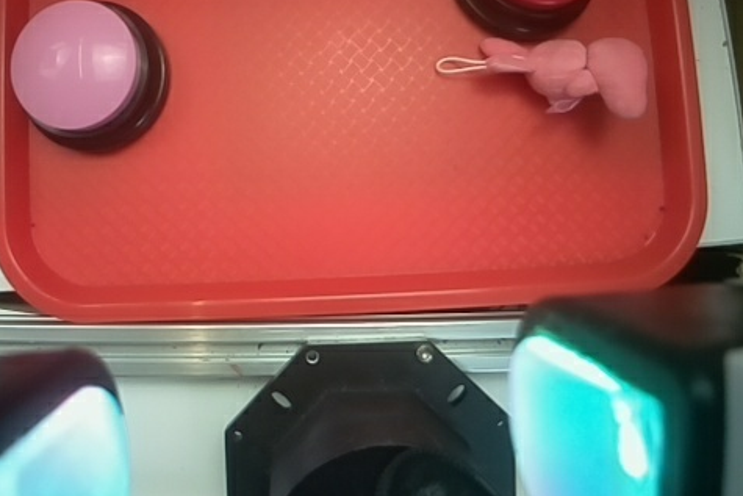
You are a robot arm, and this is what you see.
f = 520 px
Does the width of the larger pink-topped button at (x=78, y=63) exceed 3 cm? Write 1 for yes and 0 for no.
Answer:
1
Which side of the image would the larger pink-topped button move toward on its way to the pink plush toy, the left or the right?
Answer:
right
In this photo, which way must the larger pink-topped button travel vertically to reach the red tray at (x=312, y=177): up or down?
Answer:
down
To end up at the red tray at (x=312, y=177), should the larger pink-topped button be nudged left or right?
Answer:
right
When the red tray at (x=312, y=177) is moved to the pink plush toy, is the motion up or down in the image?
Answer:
up
